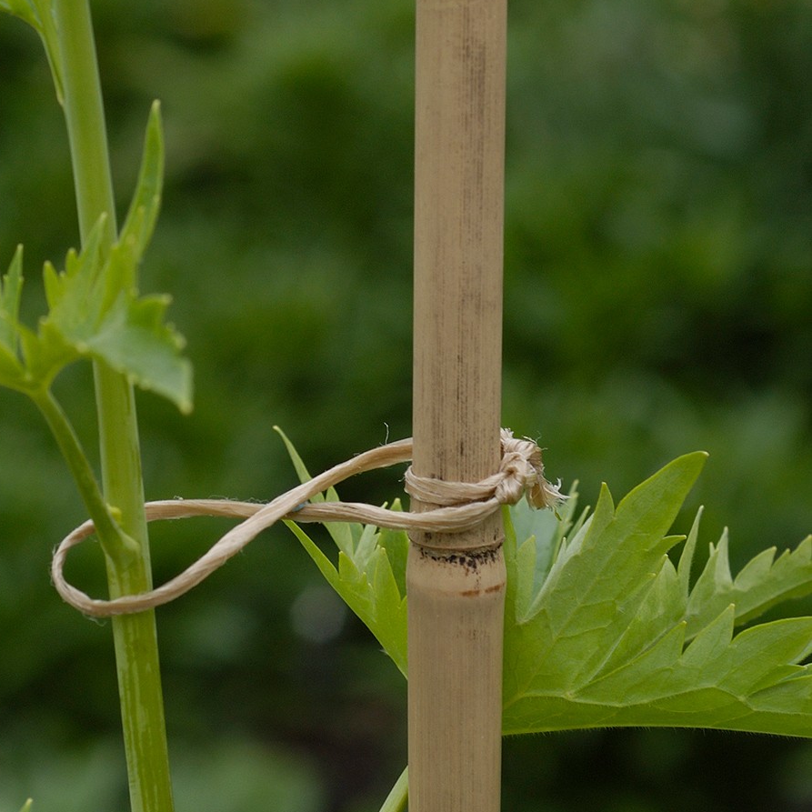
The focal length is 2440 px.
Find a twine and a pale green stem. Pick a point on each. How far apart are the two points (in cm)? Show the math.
Twine: at (300, 503), depth: about 38.2 cm
Pale green stem: at (85, 479), depth: about 34.8 cm
Offset across the image: about 3.3 cm
Depth offset = 38.2 - 34.8 = 3.4 cm
Distance = sqrt(offset across the image^2 + depth offset^2) = sqrt(3.3^2 + 3.4^2) = 4.7 cm
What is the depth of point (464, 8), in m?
0.383
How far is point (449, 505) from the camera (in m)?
0.393
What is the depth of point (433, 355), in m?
0.392
